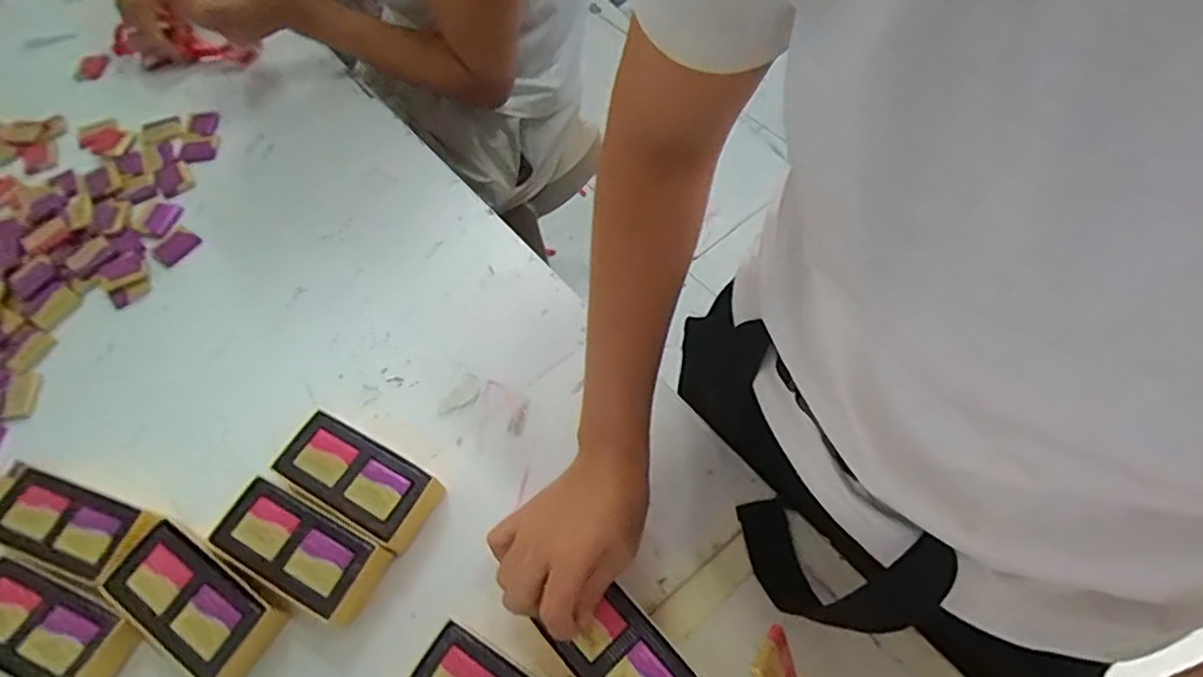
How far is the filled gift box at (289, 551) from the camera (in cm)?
45.6
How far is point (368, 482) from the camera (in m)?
0.461
